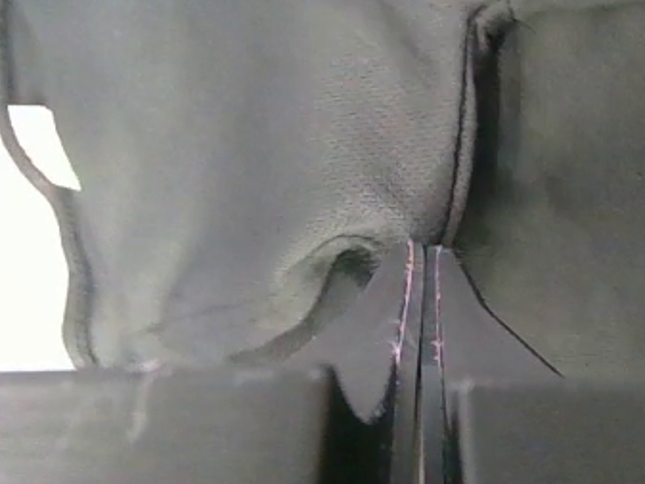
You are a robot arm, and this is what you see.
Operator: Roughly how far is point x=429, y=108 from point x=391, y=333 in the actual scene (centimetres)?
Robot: 7.1
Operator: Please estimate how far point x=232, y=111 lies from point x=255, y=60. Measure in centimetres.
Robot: 1.8
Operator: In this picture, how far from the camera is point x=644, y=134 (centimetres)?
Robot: 12.8
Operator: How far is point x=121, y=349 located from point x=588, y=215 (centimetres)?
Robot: 18.0
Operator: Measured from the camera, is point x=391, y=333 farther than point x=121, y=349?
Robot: no
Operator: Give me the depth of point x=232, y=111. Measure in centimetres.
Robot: 20.7
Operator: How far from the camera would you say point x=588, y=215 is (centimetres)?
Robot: 14.1
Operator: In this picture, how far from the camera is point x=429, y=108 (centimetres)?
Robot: 15.7
